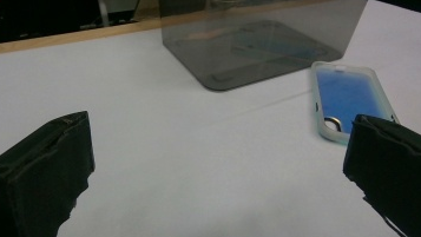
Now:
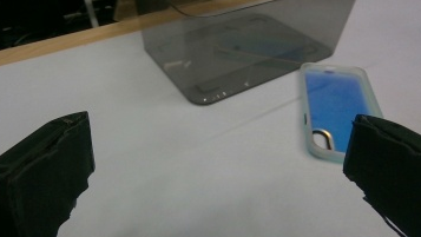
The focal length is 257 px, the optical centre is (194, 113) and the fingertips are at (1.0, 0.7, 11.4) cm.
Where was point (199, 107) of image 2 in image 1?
[215, 93]
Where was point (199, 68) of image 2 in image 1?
[216, 61]
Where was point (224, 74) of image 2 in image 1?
[239, 67]
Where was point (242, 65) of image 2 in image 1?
[255, 61]
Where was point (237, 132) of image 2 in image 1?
[251, 115]
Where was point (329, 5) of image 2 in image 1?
[338, 15]
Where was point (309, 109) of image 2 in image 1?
[320, 99]
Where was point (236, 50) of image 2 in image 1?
[251, 48]
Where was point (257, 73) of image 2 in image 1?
[270, 68]
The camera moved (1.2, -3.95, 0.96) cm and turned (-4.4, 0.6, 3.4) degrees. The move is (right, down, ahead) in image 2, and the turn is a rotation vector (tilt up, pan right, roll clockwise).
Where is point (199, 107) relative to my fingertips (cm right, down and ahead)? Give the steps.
Same point in image 1: (215, 93)
Lens distortion: small
Corrected for the turn = (215, 93) rotated by (4.4, -0.6, -3.4) degrees = (211, 72)
Disparity in y = 72 - 107 = -35 px
Pixels from centre = 72 - 113 = -41 px
Depth = (focal length * move down - pixels from centre * move ahead) / disparity = (257 * (-3.95) - (-41) * 0.96) / (-35) = (-1015.15 - (-39.36)) / (-35) = -975.79 / (-35) = 27.9 cm
Right of the camera = (x - centre x) * depth / focal length = (199 - 194) * 27.9 / 257 = 0.5 cm
Down from the camera = (y - centre y) * depth / focal length = (107 - 113) * 27.9 / 257 = -0.7 cm
Offset = (right, down, depth) - fingertips = (0.5, -0.7, 27.9) - (1.0, 0.7, 11.4) = (-0.5, -1.4, 16.5) cm
Between the fingers? no
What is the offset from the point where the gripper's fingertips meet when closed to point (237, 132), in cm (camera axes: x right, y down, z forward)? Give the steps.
Same point in image 1: (251, 115)
Lens distortion: small
Corrected for the turn = (251, 115) rotated by (4.4, -0.6, -3.4) degrees = (248, 92)
Disparity in y = 92 - 132 = -40 px
Pixels from centre = 92 - 113 = -21 px
Depth = (focal length * move down - pixels from centre * move ahead) / disparity = (257 * (-3.95) - (-21) * 0.96) / (-40) = (-1015.15 - (-20.16)) / (-40) = -994.99 / (-40) = 24.9 cm
Right of the camera = (x - centre x) * depth / focal length = (237 - 194) * 24.9 / 257 = 4.2 cm
Down from the camera = (y - centre y) * depth / focal length = (132 - 113) * 24.9 / 257 = 1.8 cm
Offset = (right, down, depth) - fingertips = (4.2, 1.8, 24.9) - (1.0, 0.7, 11.4) = (3.2, 1.1, 13.5) cm
Between the fingers? no
